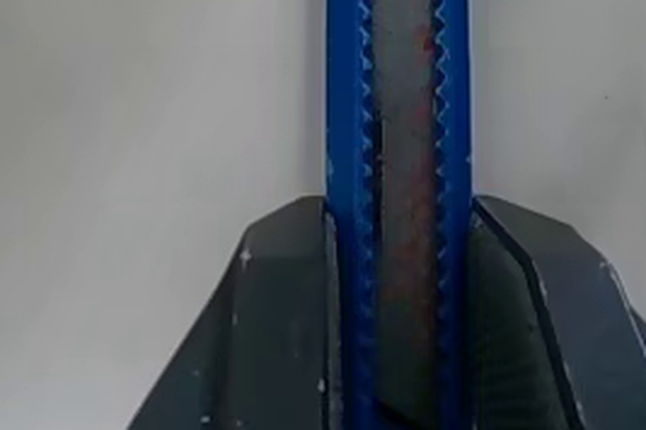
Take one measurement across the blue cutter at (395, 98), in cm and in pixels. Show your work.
Physical size ≈ 1.4 cm
Endpoints: (327, 99), (468, 98)
Size in pixels = √((468 − 327)² + (99 − 98)²) = 141 px
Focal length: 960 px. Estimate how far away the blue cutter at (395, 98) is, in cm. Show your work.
Depth = focal length × physical size / size in pixels = 960 × 1.4 / 141 = 9.5 cm
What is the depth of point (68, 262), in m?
0.11
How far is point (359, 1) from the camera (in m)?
0.10
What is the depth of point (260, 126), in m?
0.11
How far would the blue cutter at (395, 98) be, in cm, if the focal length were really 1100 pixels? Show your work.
Depth = focal length × physical size / size in pixels = 1100 × 1.4 / 141 = 10.9 cm
